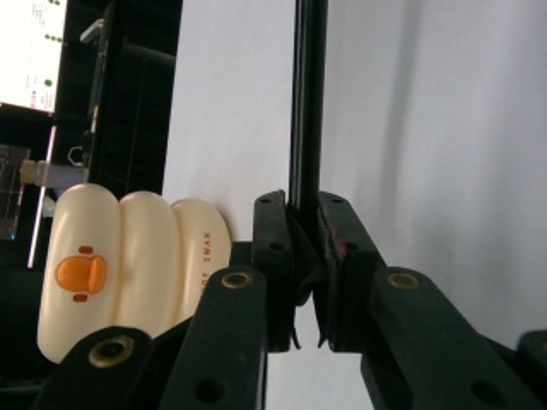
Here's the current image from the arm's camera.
**From this vantage point, how far off is the holder near (130, 263), in centimetres? Digits only.**
18.8

**Which has the larger depth value, pixel (192, 91) or pixel (337, 135)?**
pixel (192, 91)

**Give the depth of pixel (388, 74) relative to the camera. (in centimetres) Digits only.**
13.1

**What's the spatial distance between the holder near (130, 263) and pixel (245, 298), in centimetres? Digits only.**
13.7

**How far from the camera would you say pixel (58, 253) is, in centimetres? Digits only.**
17.5

**Tell me how far into the scene pixel (111, 163) sits, measured from the camera. (in centimetres) Digits only.**
164.2

**Range to pixel (282, 286), in centimetres? Digits only.**
8.0

